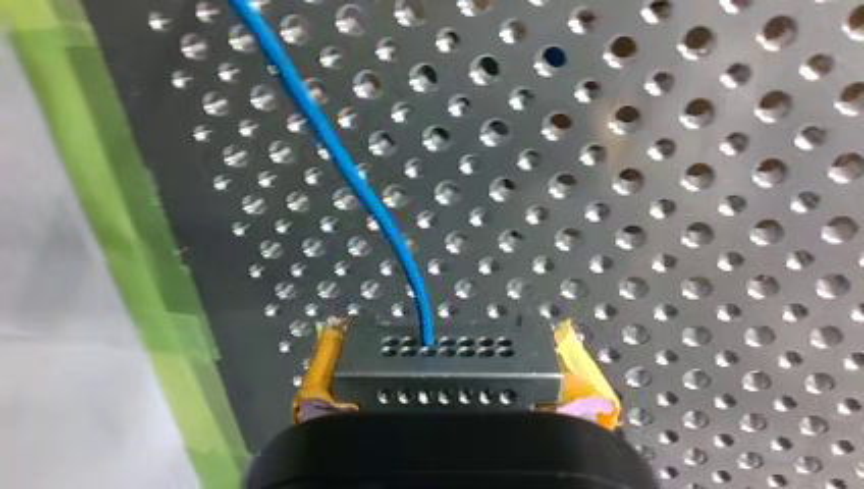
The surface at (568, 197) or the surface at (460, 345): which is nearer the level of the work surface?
It's the surface at (568, 197).
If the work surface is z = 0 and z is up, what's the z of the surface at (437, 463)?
Its height is 13.9 cm.
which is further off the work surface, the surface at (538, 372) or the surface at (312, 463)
The surface at (312, 463) is higher.
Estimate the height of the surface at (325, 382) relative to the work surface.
It's 11.4 cm up.
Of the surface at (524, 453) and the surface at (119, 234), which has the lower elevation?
The surface at (119, 234) is lower.
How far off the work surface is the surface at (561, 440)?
It's 13.1 cm up.
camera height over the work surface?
It's 18.9 cm up.
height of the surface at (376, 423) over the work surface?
It's 13.4 cm up.
